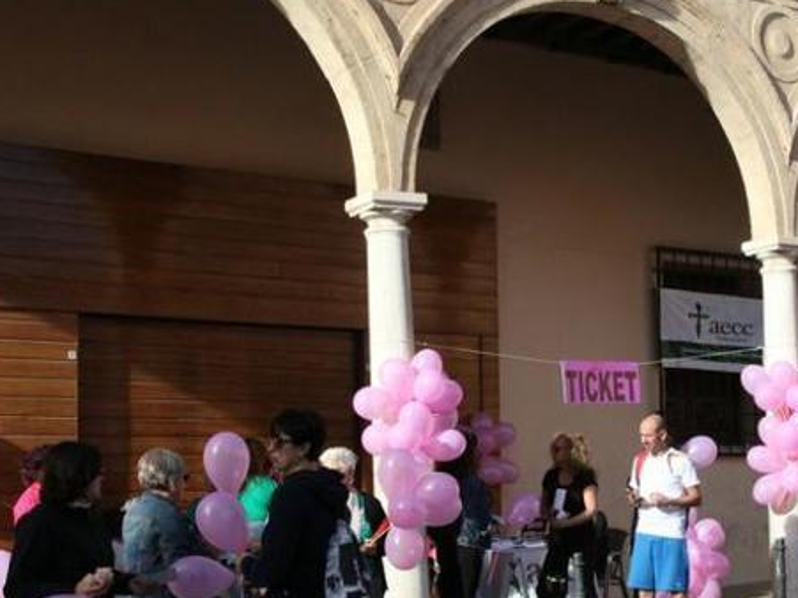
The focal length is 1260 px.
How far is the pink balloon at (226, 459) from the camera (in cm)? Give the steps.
Opposite edges: (226, 431), (226, 494)
Physical span ≈ 29.5 cm
Span in the image = 494 − 431 = 63 px
Distance from the camera = focal length × physical span / span in the image = 1260 × 29.5 / 63 = 590.0 cm
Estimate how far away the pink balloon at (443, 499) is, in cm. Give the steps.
Opposite edges: (440, 472), (440, 527)
Physical span ≈ 31.3 cm
Span in the image = 527 − 472 = 55 px
Distance from the camera = focal length × physical span / span in the image = 1260 × 31.3 / 55 = 717.1 cm
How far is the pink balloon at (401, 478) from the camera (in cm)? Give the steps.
Opposite edges: (377, 472), (429, 472)
Physical span ≈ 29.6 cm
Span in the image = 429 − 377 = 52 px
Distance from the camera = focal length × physical span / span in the image = 1260 × 29.6 / 52 = 717.2 cm
